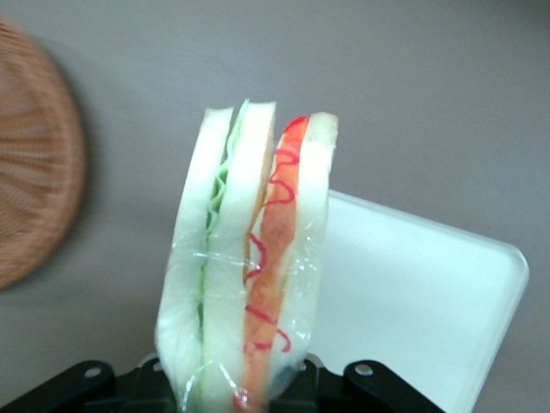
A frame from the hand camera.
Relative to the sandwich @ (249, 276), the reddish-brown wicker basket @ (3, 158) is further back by 11.0 inches.
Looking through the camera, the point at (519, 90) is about 17.4 inches away.
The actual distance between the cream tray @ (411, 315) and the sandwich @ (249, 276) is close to 16.4 inches.
